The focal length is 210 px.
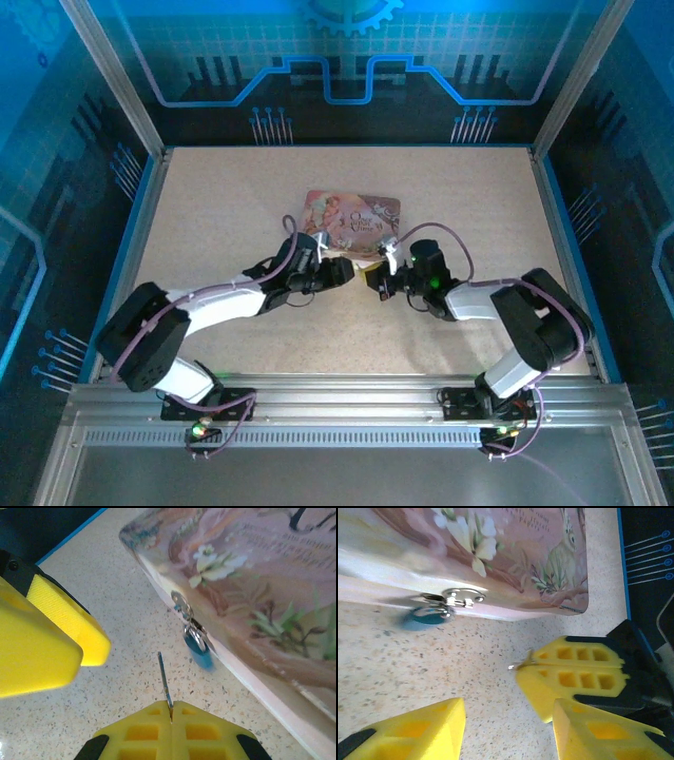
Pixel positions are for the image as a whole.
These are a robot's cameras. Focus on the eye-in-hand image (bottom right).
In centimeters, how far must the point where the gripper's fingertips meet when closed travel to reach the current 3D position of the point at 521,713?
15.2

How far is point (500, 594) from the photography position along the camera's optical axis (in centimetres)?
10.5

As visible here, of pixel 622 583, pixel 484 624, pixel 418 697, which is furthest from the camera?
pixel 622 583

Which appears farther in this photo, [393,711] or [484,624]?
[484,624]

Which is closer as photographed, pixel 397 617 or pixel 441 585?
pixel 441 585

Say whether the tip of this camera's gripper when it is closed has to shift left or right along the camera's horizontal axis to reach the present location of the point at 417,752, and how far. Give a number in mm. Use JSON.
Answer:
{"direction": "left", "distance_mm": 24}

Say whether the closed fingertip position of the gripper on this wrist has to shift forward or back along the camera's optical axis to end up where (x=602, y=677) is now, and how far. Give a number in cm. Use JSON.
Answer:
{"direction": "forward", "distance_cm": 3.3}

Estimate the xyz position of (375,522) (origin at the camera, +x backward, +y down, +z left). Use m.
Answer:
(-0.066, -0.036, 0.043)

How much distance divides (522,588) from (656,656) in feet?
0.373

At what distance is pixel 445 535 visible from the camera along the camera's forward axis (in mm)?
84

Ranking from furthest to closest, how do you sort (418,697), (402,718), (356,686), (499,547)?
(418,697) > (356,686) > (499,547) > (402,718)

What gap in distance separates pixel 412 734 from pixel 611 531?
0.592m

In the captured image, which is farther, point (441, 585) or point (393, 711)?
point (393, 711)

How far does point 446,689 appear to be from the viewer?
170 millimetres

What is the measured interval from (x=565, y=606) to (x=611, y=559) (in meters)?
0.431

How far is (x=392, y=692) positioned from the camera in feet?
0.465

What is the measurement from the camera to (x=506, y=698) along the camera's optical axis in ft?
0.714

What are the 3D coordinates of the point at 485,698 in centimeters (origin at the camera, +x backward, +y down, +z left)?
(-19.8, 6.3, 2.0)

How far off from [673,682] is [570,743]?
108mm

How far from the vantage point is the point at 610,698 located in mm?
115

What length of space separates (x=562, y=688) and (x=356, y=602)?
13.9 centimetres

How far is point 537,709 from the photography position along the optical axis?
0.429 ft

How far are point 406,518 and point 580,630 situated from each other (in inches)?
12.60

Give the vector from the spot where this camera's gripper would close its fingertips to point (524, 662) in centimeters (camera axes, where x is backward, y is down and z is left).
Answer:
(-3.7, -1.6, -1.1)

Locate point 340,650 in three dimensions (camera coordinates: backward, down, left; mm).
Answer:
(-123, 10, 101)

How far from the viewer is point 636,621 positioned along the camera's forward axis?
594 mm

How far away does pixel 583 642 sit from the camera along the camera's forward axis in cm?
14.2
